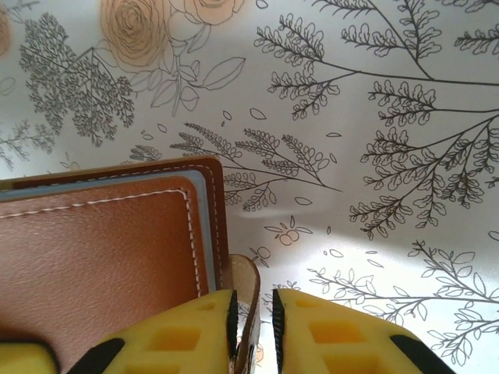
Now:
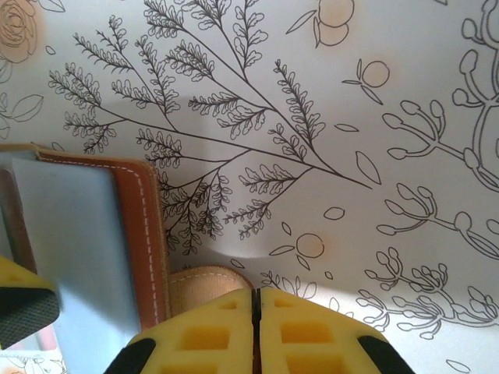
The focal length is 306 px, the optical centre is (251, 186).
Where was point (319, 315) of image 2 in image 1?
on the gripper
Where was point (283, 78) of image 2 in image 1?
out of view
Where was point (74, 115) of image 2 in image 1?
[284, 75]
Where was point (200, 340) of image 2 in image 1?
on the gripper
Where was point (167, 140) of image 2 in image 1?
[414, 92]
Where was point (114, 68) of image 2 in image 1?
[347, 12]
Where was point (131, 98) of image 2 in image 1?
[367, 46]
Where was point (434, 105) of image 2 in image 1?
out of view
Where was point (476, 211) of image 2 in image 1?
out of view
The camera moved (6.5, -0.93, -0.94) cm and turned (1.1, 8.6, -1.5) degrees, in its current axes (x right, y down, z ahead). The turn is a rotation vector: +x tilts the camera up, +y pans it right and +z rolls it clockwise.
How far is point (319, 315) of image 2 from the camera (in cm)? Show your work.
Match in image 1: it moves with the camera, so can't triangulate
Estimated depth ≈ 7.2 cm
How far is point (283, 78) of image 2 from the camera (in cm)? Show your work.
Match in image 1: out of view, so can't triangulate
Estimated depth ≈ 8.9 cm
